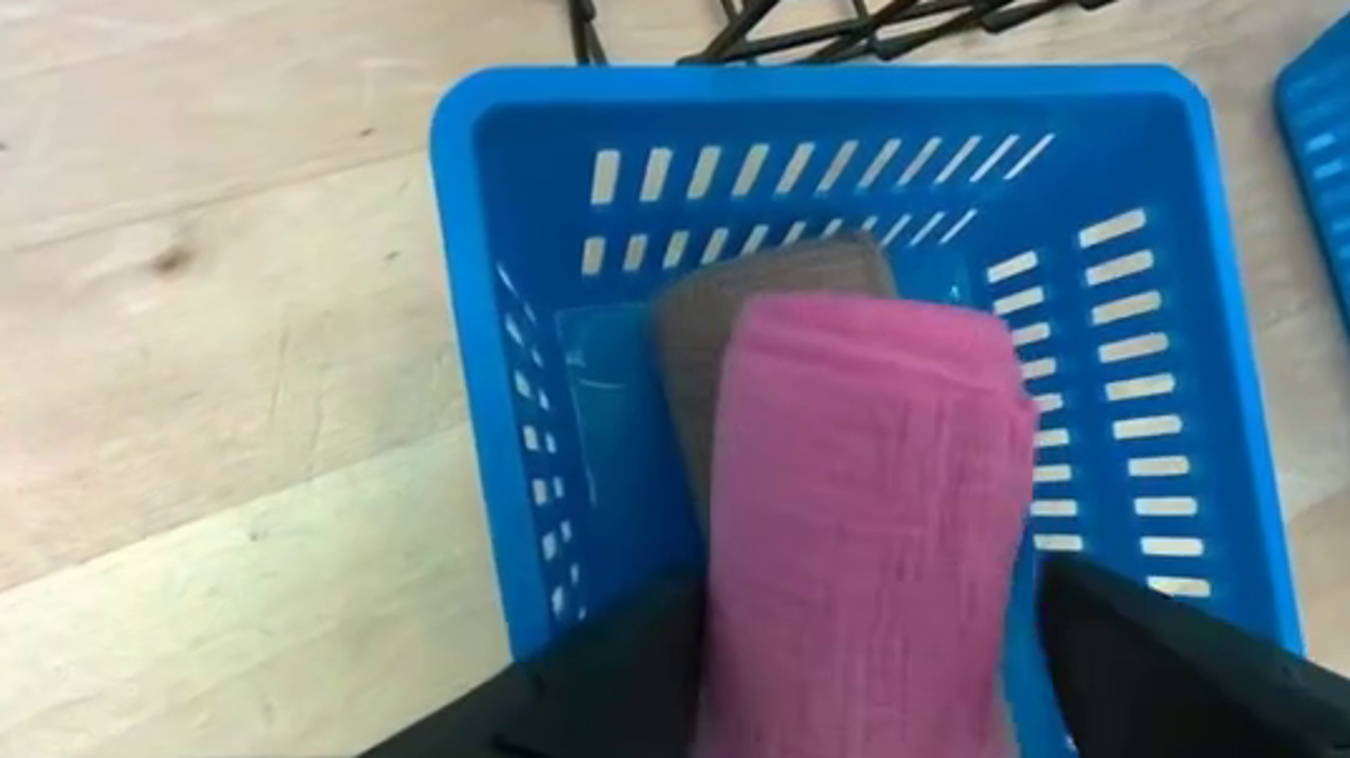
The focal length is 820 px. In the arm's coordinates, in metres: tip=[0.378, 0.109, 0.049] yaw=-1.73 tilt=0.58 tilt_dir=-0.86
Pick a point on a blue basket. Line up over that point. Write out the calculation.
Blue basket: at (1028, 180)
Where the gripper would land: (873, 581)
Offset right in the picture ≈ 0.038 m
Offset up in the picture ≈ 0.067 m
Picture right, in the arm's axes = (cos(yaw), sin(yaw)) = (cos(-1.73), sin(-1.73)) = (-0.159, -0.987)
Picture up, in the arm's axes = (-sin(yaw), cos(yaw)) = (0.987, -0.159)
Move = offset right * picture right + offset up * picture up = 0.038 * (-0.159, -0.987) + 0.067 * (0.987, -0.159) = (0.060, -0.048) m
Goal = tip + move = (0.378, 0.109) + (0.060, -0.048) = (0.438, 0.061) m
Length of the move = sqrt(0.060^2 + (-0.048)^2) = 0.077 m
Lined up already (within 0.02 m)? 0.077 >= 0.02, so no
